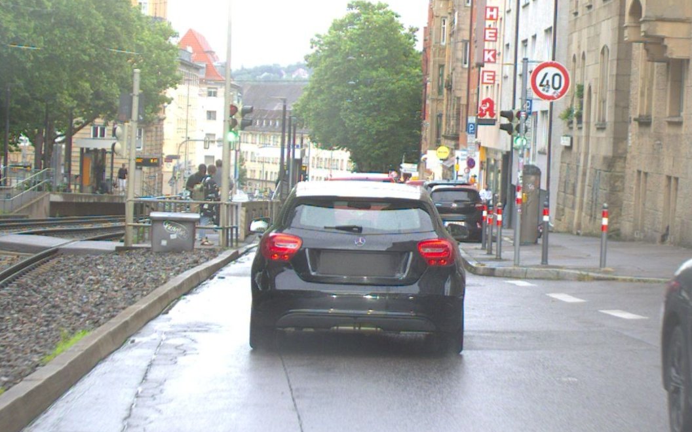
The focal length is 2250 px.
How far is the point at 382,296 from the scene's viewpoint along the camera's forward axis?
17.5 meters

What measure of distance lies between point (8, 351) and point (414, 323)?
10.5 feet

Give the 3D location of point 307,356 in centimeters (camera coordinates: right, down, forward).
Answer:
(-31, 110, 1777)

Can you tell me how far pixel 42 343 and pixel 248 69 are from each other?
25.7 m

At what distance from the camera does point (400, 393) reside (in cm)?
1536

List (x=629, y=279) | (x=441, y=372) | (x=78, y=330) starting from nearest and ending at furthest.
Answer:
(x=441, y=372)
(x=78, y=330)
(x=629, y=279)

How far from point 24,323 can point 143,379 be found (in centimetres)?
569

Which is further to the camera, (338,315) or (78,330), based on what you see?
(78,330)

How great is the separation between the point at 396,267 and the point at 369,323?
19.2 inches

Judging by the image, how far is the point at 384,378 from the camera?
16177mm

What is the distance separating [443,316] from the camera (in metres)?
17.6

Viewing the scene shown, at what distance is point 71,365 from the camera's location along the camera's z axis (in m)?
15.2

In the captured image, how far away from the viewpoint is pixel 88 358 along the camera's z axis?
15.6m

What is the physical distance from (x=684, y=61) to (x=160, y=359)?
29627 mm

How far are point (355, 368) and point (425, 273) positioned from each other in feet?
3.01

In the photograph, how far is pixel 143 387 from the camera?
49.9 ft

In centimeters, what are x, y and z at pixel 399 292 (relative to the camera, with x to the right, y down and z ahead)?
(42, 60, 1768)

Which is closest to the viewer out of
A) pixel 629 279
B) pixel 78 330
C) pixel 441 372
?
pixel 441 372

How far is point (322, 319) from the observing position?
691 inches

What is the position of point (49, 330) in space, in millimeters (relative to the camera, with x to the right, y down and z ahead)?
(-2596, 993, 19705)

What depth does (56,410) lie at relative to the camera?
13453 mm

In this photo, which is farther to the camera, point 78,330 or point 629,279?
point 629,279
